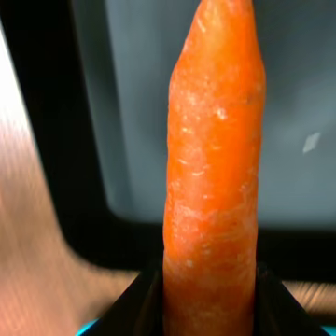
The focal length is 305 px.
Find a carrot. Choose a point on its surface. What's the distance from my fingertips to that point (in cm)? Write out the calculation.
Where the fingertips would meet: pixel (205, 276), depth ≈ 9.5 cm
Carrot: pixel (215, 168), depth ≈ 7.0 cm
Forward = object depth - fingertip depth = 7.0 - 9.5 = -2.5 cm
Right of the fingertips ≈ 0.3 cm
Down from the fingertips ≈ -3.4 cm
Distance = √(forward² + right² + down²) = √((-2.5)² + 0.3² + (-3.4)²) = 4.2 cm
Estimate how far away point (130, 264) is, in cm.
18.3
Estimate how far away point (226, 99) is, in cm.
6.7
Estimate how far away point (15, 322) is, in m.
0.28
